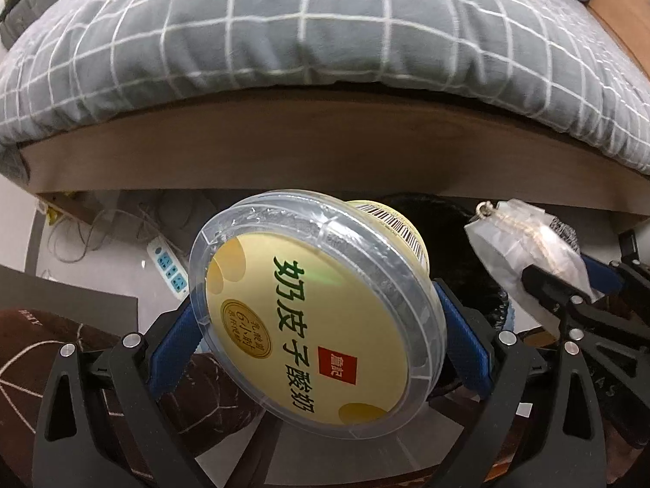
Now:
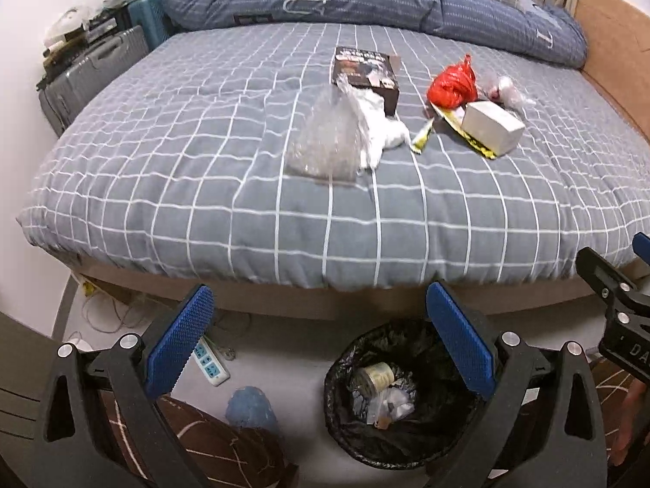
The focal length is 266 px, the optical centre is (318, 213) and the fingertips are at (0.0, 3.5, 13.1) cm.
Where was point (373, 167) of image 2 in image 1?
out of view
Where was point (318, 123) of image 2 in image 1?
out of view
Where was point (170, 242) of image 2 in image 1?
[92, 56]
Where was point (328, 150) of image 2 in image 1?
out of view
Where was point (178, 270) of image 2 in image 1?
[100, 96]
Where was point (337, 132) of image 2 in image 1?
out of view
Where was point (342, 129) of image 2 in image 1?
out of view
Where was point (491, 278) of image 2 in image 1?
[539, 98]
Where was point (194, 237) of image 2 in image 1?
[122, 36]
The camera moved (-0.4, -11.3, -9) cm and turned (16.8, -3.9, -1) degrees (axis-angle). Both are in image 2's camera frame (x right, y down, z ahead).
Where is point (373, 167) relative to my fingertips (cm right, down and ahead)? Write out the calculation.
Same point in image 1: out of view, so can't triangulate
Depth by eye ≈ 25.9 cm
Right of the camera ≈ 5.5 cm
Down from the camera ≈ -4.6 cm
Offset = (right, down, depth) - fingertips = (5.5, -4.6, 25.9) - (0.0, 3.5, 13.1) = (5.5, -8.1, 12.8) cm
If I closed now, would that point be between the fingertips? no
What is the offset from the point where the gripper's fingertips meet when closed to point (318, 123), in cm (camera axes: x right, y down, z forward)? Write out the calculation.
Same point in image 1: out of view, so can't triangulate
Depth by eye ≈ 25.8 cm
Right of the camera ≈ 0.0 cm
Down from the camera ≈ -9.1 cm
Offset = (right, down, depth) - fingertips = (0.0, -9.1, 25.8) - (0.0, 3.5, 13.1) = (0.0, -12.6, 12.7) cm
If I closed now, would that point be between the fingertips? no
